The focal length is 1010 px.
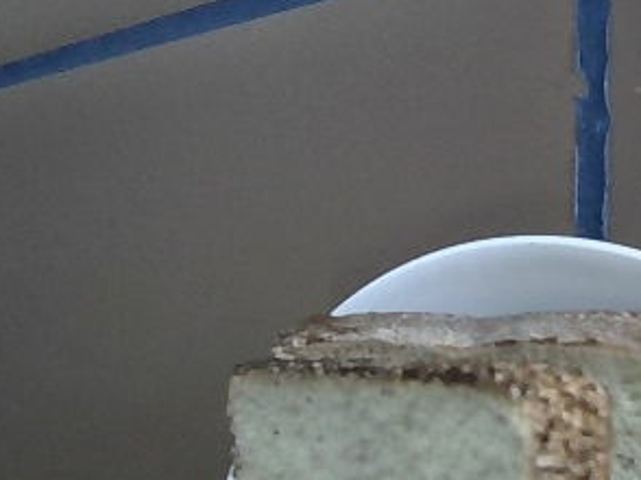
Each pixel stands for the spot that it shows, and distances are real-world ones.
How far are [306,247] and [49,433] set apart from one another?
0.499 ft

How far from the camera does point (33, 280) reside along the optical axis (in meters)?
0.420

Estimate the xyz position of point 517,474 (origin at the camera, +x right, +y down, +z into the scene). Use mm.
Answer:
(27, 33, 137)

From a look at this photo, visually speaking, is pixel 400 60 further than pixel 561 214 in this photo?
Yes

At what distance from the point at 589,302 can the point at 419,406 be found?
0.072 meters

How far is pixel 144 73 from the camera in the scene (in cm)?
38.0

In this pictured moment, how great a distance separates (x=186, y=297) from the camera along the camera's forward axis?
352 mm

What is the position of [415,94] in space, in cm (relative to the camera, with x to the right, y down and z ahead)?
(2.7, -4.1, 29.0)

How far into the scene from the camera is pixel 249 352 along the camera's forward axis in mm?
328

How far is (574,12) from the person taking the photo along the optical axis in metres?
0.255

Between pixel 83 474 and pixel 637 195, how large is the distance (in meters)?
0.241

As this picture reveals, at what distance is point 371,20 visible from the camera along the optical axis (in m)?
0.305

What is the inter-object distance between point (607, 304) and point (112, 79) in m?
0.246

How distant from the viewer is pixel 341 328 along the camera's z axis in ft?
0.775

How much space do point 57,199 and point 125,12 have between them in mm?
78

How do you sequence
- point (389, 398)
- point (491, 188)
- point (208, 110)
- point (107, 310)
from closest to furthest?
point (389, 398)
point (491, 188)
point (208, 110)
point (107, 310)

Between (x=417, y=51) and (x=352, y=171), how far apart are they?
0.133ft

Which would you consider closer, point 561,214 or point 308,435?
point 308,435

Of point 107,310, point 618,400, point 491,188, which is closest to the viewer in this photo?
point 618,400

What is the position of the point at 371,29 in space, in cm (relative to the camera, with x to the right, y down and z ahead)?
(1.6, -6.3, 30.4)

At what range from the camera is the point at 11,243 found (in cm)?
43.4

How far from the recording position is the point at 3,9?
1.498 ft
